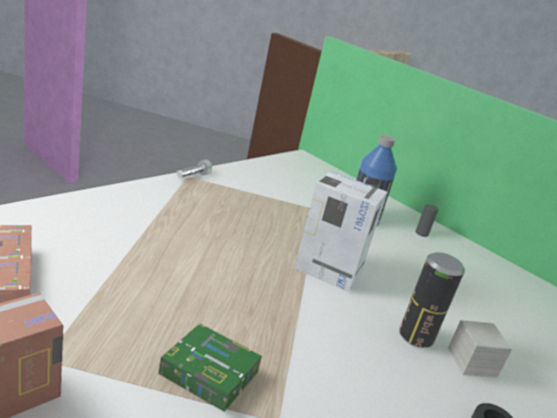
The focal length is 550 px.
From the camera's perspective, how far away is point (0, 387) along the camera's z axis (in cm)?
52.3

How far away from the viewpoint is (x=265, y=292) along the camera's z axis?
0.82 meters

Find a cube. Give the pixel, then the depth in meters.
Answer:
(479,348), 0.725 meters

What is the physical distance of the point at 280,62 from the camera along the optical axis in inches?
106.15

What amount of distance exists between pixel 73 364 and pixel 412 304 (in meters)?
0.44

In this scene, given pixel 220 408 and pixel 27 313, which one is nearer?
pixel 27 313

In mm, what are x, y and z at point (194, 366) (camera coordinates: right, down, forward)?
(-94, 177, 621)

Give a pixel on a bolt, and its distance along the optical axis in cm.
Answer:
[200,169], 111.8 cm

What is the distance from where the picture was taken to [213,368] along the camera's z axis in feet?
2.05

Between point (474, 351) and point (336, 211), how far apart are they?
273 mm

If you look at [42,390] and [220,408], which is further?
[220,408]

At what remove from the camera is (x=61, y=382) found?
0.57 metres

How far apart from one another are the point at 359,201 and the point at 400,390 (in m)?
0.27

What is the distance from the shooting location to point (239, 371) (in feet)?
2.06

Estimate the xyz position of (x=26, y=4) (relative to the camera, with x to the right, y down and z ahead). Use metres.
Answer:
(-1.125, -0.912, 2.473)

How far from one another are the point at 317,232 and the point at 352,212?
70 mm

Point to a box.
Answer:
[339, 230]

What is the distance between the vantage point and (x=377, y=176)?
1.03 meters

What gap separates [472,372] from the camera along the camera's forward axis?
744 mm
